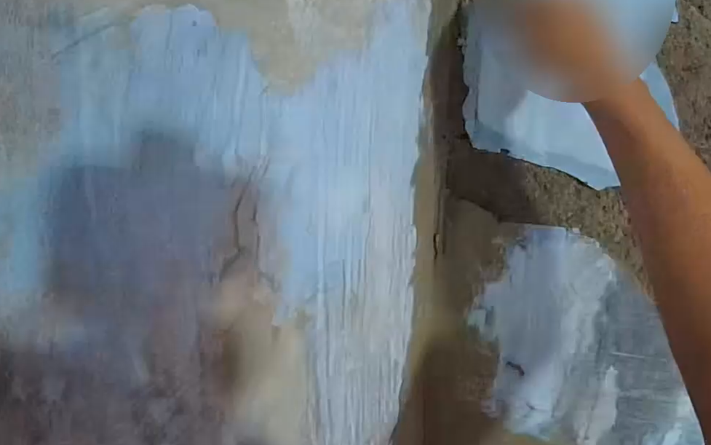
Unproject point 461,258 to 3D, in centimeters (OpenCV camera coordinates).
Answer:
(11.9, 4.1, 49.3)

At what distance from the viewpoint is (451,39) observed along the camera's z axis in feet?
1.476

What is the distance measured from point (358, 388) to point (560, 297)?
24.5 cm

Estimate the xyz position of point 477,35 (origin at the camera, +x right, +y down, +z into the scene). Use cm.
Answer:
(11.5, -20.5, 43.9)

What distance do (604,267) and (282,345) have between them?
34.7 centimetres

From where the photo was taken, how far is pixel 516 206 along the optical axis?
0.462 m

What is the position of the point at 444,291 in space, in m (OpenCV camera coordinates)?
(0.103, 0.080, 0.507)

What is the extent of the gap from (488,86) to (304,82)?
0.261 meters

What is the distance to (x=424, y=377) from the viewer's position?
0.539 meters

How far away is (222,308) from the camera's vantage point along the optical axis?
0.698 feet

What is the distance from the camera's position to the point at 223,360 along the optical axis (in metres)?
0.214

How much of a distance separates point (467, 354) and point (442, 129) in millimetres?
266

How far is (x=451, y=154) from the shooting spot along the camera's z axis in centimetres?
47.7

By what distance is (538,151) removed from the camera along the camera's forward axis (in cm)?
43.8

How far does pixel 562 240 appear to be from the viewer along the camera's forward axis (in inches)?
17.44

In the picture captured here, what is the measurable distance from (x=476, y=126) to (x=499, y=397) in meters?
0.325

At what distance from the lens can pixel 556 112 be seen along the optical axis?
1.369ft
